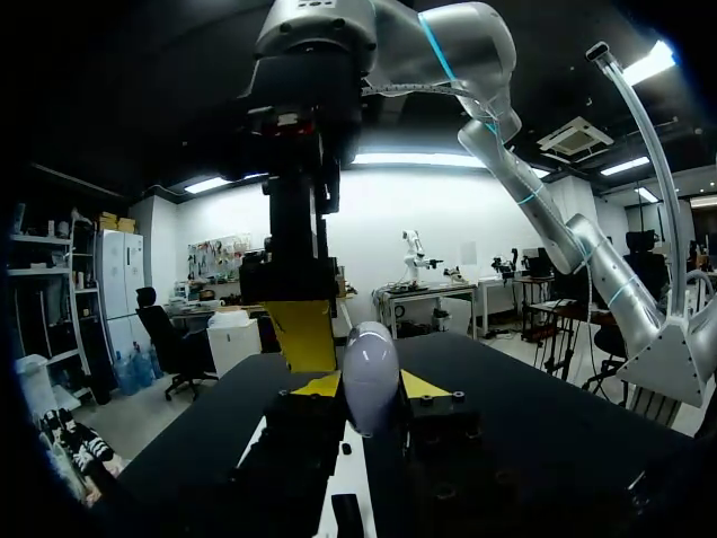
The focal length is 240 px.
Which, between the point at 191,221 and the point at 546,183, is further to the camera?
the point at 546,183

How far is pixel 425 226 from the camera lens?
10.560 feet

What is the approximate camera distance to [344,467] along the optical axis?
0.20 metres

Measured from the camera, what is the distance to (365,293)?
311.1 centimetres

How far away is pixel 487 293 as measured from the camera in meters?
3.15

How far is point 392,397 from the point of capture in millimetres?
84

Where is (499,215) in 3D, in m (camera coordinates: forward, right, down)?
(3.255, 2.233, -0.882)

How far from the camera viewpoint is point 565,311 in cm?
68.7

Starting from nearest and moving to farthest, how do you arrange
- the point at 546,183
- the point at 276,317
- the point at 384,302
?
the point at 276,317
the point at 384,302
the point at 546,183

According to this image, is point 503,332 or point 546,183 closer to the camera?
point 503,332

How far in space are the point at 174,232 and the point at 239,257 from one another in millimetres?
1517

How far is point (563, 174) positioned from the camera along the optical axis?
2.99 m

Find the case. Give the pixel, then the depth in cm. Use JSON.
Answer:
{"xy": [370, 378], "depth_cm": 8.3}

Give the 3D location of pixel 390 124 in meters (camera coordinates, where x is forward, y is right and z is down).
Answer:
(2.755, 0.394, -1.946)

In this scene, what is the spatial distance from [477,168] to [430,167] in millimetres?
847

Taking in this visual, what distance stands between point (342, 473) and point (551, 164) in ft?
15.94

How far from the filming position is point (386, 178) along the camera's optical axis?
3283 mm

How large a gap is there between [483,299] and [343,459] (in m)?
2.98
